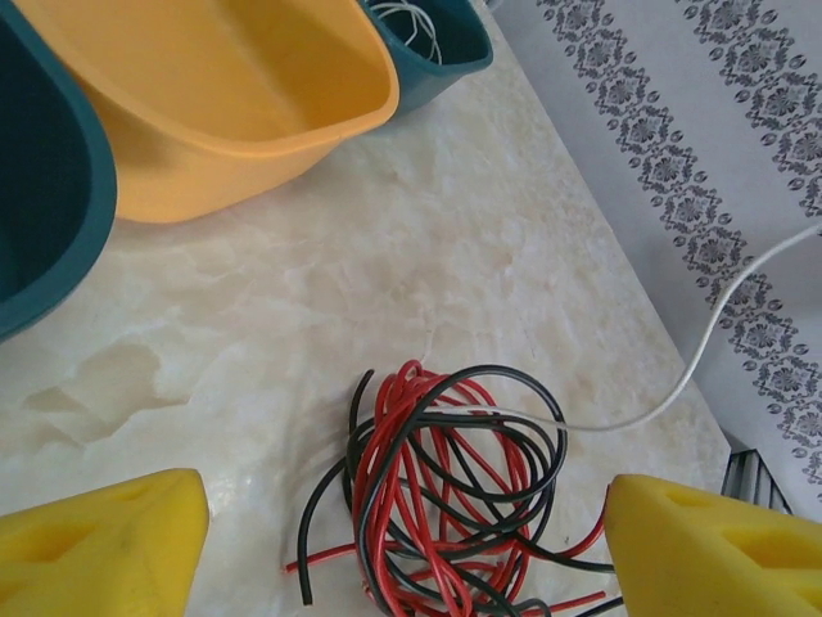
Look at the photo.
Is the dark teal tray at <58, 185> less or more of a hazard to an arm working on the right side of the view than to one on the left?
Less.
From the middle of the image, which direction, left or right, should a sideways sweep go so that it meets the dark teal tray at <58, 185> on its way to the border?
Left.
